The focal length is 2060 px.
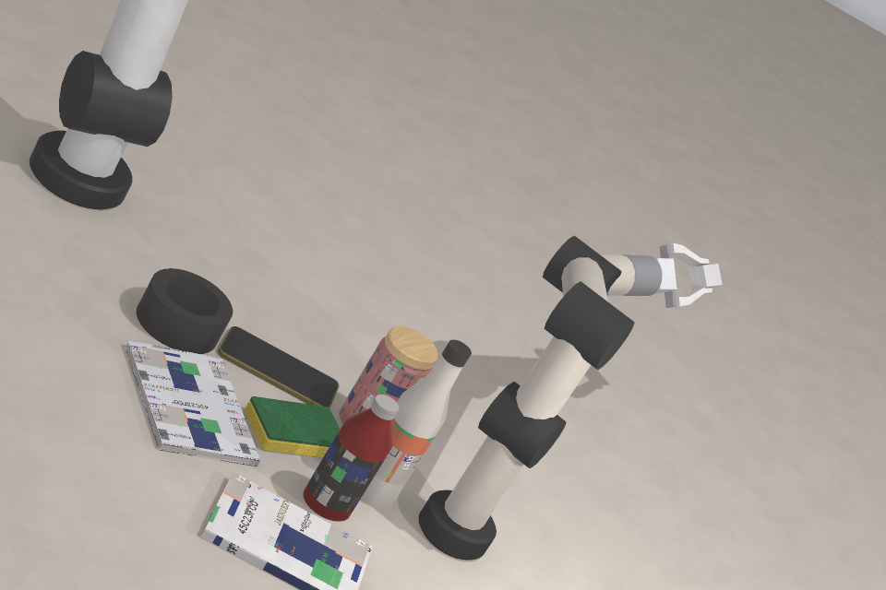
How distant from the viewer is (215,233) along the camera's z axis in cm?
282.4

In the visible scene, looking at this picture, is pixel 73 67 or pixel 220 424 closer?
pixel 220 424

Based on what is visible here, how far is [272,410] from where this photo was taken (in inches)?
98.06

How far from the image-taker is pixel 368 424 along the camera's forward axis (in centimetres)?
235.9

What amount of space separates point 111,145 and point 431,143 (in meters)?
0.838

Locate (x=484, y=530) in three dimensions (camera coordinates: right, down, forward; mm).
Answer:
(50, 284, 2483)

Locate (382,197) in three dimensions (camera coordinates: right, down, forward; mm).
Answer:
(-93, -150, 3166)

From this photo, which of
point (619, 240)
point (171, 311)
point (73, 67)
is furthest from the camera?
point (619, 240)

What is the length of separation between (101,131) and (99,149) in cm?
3.3

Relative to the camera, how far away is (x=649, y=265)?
2.751 meters

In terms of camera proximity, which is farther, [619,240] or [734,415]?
[619,240]

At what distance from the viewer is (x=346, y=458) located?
2.369 meters

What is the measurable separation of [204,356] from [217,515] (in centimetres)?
30.8

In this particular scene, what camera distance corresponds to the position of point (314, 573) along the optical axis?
2.289m

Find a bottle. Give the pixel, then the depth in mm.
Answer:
[416, 425], 2415 mm

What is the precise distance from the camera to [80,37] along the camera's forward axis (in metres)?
3.108

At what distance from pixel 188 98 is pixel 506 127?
28.09 inches

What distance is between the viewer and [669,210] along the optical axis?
3.688 m
